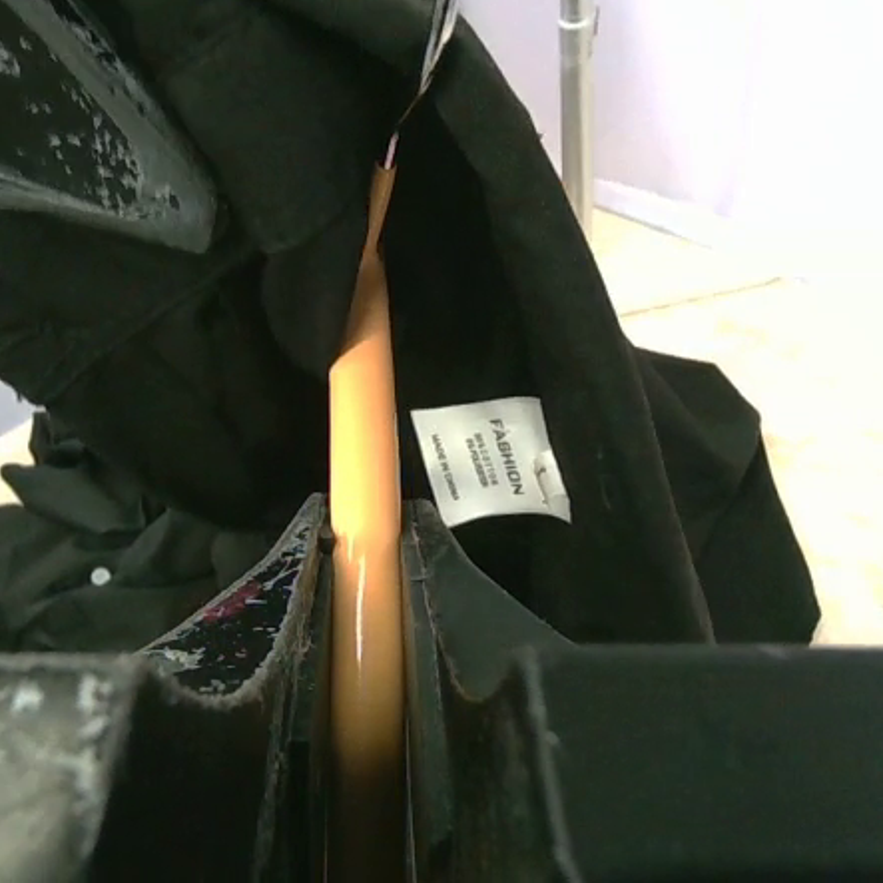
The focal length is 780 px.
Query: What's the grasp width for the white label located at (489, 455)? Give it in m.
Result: That'd be about 0.025m.
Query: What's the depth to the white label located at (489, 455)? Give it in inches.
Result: 6.4in, roughly.
